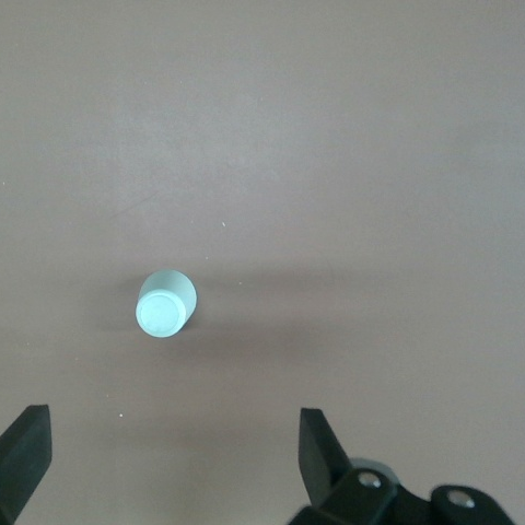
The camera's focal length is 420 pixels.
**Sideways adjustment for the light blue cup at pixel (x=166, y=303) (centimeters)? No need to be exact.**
That's 3 centimeters to the left.

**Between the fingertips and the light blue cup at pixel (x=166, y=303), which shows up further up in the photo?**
The light blue cup at pixel (x=166, y=303) is further up in the photo.

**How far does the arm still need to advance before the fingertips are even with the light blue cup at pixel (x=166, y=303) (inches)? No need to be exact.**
Still 12 inches.

